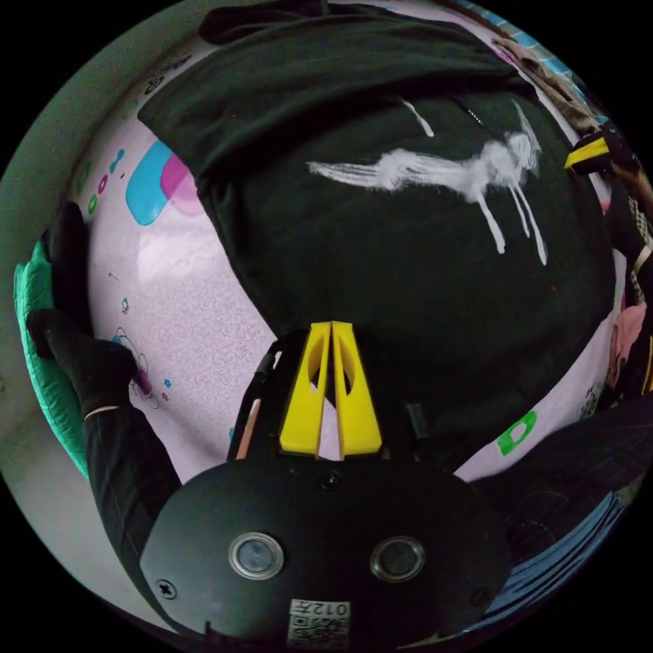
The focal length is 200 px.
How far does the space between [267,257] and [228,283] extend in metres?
0.054

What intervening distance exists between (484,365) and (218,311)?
304 millimetres

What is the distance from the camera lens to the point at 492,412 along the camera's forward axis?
0.190m

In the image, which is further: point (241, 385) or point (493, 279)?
point (241, 385)

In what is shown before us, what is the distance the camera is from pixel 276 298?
0.607 ft

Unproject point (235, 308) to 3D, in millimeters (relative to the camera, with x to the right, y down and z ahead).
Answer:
(-96, -19, 198)

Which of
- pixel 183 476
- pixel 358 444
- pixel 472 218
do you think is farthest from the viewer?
pixel 183 476

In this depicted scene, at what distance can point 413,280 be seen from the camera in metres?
0.169

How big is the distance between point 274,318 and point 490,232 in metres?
0.237

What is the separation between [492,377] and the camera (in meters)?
0.185

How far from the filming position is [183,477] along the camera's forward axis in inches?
12.02

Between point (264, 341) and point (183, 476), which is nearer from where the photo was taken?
point (264, 341)

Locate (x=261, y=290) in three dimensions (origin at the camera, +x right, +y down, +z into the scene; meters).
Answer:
(-0.062, -0.034, 0.184)

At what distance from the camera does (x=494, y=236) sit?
0.487ft

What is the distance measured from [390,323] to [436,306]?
4.8 cm

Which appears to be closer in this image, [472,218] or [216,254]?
[472,218]

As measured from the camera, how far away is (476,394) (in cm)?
19.1

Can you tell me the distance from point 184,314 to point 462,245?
0.311m

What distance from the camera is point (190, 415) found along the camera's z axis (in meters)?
0.247

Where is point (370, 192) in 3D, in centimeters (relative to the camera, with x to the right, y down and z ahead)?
(3.9, -11.9, 15.3)

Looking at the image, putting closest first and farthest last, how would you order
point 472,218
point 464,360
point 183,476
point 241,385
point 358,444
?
point 358,444
point 472,218
point 464,360
point 241,385
point 183,476

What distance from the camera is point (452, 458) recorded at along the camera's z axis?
0.206m

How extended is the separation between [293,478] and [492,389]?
25.9cm
